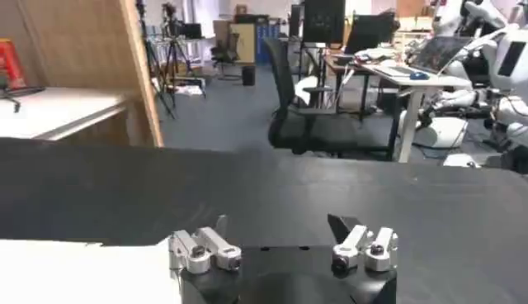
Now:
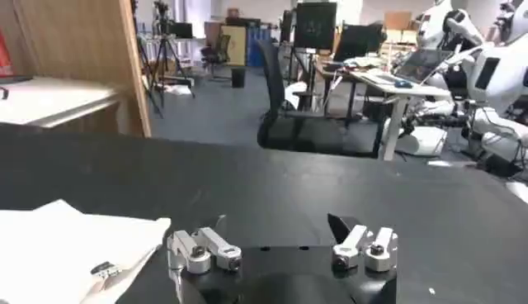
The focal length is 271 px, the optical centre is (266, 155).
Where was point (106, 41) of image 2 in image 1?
[113, 48]
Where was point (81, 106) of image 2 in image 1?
[88, 116]
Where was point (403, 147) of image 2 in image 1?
[420, 140]
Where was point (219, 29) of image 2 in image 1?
[227, 27]
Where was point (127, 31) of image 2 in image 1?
[132, 37]
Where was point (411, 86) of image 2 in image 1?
[427, 77]
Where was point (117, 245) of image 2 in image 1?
[113, 272]
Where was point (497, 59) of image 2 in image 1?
[523, 43]
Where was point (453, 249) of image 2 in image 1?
[482, 268]
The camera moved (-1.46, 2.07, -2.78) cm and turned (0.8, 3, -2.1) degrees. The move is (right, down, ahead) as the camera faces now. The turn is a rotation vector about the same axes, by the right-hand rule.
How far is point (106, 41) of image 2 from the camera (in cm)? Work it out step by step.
Same point in image 1: (113, 48)
Lens distortion: small
Without the rotation = (113, 48) rotated by (-0.8, -3, 2.1) degrees = (99, 43)
Shift in x = 99 − 106 = -7 px, too small to triangulate
Depth ≈ 129.5 cm
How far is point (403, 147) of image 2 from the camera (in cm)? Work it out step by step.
Same point in image 1: (420, 140)
Lens distortion: small
Without the rotation = (420, 140) rotated by (-0.8, -3, 2.1) degrees = (402, 149)
Shift in y = 149 − 147 = 2 px, too small to triangulate
Depth ≈ 251.9 cm
